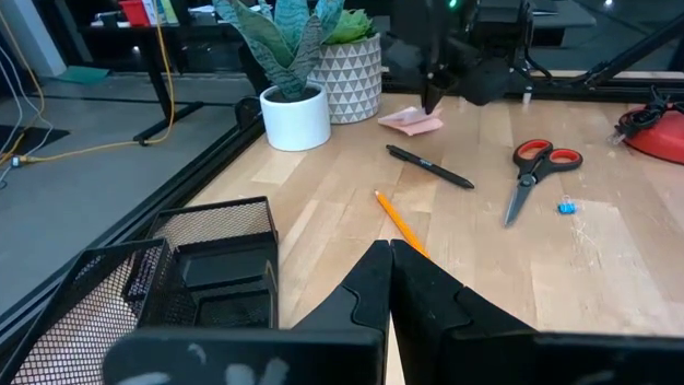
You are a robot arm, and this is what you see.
> Please tell me the depth of the surface at <576, 129> as seen from the camera. Answer in a sentence.
From the viewpoint of this photo, the surface at <576, 129> is 52.1 cm away.
> quick q: the surface at <462, 221> farther from cam than the surface at <407, 185>? Yes or no?
no
> Looking at this photo, what's the depth of the surface at <130, 108>? Answer in a sentence.
The surface at <130, 108> lies at roughly 325.7 cm from the camera.
> Is it the surface at <459, 160> or the surface at <363, 267> that's farther from the camera? Answer in a sentence.
Looking at the surface at <459, 160> and the surface at <363, 267>, the one further back is the surface at <459, 160>.
> How far is the surface at <459, 160> away from the surface at <576, 129>? Reply in plain English.
Straight-line distance, the surface at <459, 160> to the surface at <576, 129>: 20.4 cm.
> Does the surface at <351, 57> fall at a range of less than 40 cm from the camera? Yes or no?
no
> need distance the surface at <363, 267> to the surface at <407, 185>
Answer in a sentence.
distance from the surface at <363, 267> to the surface at <407, 185> is roughly 36.2 cm
